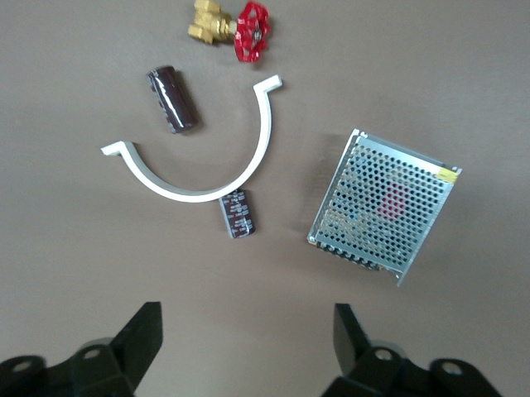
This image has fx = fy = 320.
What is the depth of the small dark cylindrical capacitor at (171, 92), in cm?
29.6
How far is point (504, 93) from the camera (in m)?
0.308
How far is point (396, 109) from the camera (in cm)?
32.0
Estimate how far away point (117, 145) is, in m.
0.332
